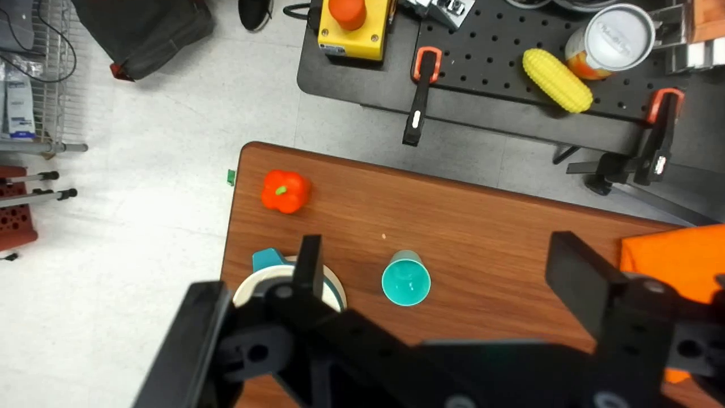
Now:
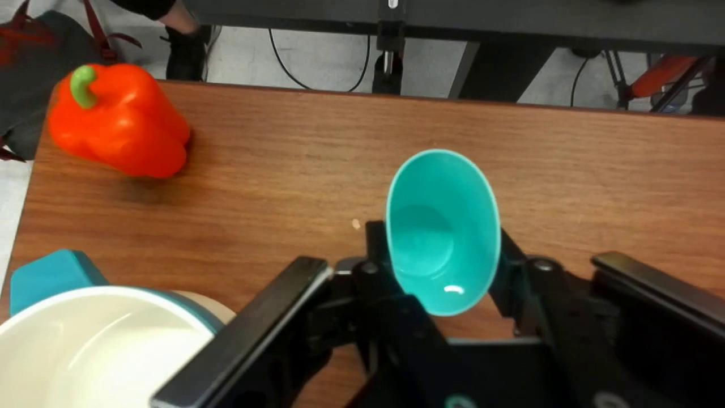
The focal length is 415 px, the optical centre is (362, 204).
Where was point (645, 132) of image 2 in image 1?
[528, 210]
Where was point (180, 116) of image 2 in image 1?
[308, 181]
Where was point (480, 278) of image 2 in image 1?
[427, 281]
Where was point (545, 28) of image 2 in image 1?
[505, 124]
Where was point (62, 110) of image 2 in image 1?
[267, 191]
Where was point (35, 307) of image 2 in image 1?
[265, 270]
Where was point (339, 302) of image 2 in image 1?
on the gripper
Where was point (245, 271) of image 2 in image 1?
[334, 251]
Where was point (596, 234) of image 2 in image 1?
[491, 254]
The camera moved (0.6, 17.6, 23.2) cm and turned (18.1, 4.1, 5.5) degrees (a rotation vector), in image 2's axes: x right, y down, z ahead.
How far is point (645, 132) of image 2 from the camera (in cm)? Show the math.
In image 1: (528, 210)
Lens distortion: small
With the camera's turn undone = (528, 210) rotated by (-18.1, -4.1, -5.5) degrees = (508, 329)
Parallax in y = 329 − 132 = 197 px
Pixels from centre = 329 − 204 = 125 px
Depth = (focal length × move down − pixels from centre × move ahead) ÷ parallax = (415 × 17.6 − 125 × 23.2) ÷ 197 = (7304 − 2900) ÷ 197 = 4404 ÷ 197 = 22.4 cm
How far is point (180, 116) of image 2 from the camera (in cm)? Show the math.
In image 1: (308, 181)
Lens distortion: small
With the camera's turn undone = (308, 181) rotated by (-18.1, -4.1, -5.5) degrees = (279, 322)
Parallax in y = 322 − 116 = 206 px
Pixels from centre = 322 − 204 = 118 px
Depth = (focal length × move down − pixels from centre × move ahead) ÷ parallax = (415 × 17.6 − 118 × 23.2) ÷ 206 = (7304 − 2737.6) ÷ 206 = 4566.4 ÷ 206 = 22.2 cm
